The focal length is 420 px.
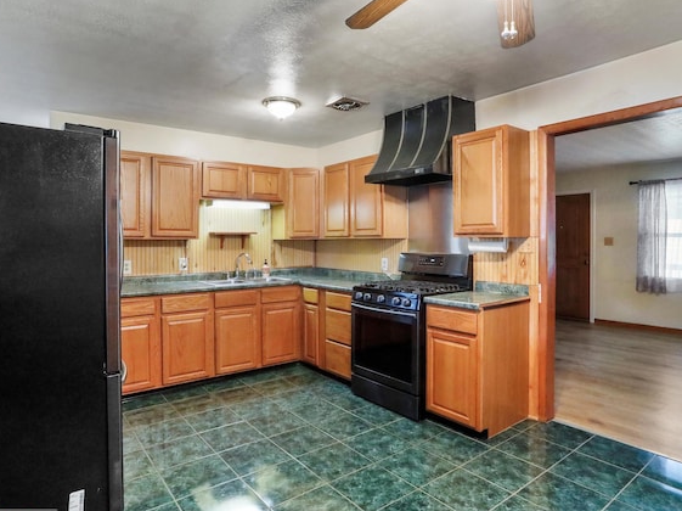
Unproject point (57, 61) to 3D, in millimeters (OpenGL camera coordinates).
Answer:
(-1829, 1255, -2756)

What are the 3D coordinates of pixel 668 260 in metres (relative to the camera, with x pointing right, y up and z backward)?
(4.76, -0.08, -6.02)

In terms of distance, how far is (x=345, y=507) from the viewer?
2152 mm

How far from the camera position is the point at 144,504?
2209 millimetres

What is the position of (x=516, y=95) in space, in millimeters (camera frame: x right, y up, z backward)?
(1378, 1258, -3265)

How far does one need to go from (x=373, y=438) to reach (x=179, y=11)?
281 centimetres

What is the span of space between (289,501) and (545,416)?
202 cm

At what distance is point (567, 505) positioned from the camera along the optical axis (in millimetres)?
2135

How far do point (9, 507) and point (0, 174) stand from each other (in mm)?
1331

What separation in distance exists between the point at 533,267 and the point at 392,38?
1.93 m

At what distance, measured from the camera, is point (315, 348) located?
14.4ft

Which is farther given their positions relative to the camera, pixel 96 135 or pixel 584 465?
pixel 584 465

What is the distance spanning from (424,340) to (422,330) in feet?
0.26

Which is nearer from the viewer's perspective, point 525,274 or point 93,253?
point 93,253

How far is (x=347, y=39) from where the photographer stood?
2435 mm

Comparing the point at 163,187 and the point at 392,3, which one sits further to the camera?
the point at 163,187

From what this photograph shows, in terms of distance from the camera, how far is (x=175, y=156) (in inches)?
166

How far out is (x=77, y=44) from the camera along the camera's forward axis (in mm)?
2517

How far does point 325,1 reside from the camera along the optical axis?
80.5 inches

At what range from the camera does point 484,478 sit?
2391 mm

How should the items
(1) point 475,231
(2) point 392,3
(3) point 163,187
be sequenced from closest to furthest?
(2) point 392,3, (1) point 475,231, (3) point 163,187

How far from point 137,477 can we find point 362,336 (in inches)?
74.7

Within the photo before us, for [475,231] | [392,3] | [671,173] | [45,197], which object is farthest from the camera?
[671,173]
